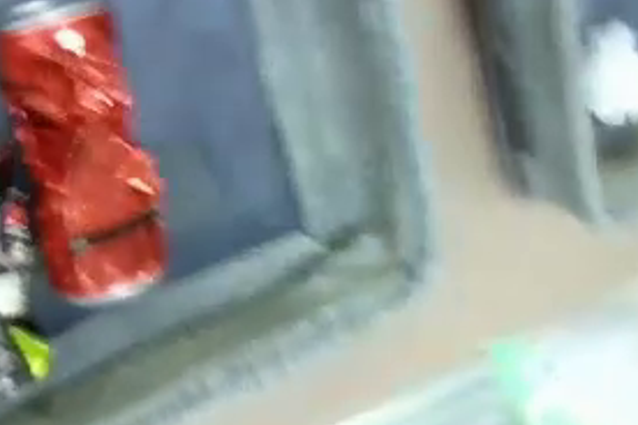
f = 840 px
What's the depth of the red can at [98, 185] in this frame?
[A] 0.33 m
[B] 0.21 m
A
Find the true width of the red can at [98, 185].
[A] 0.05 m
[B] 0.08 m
A
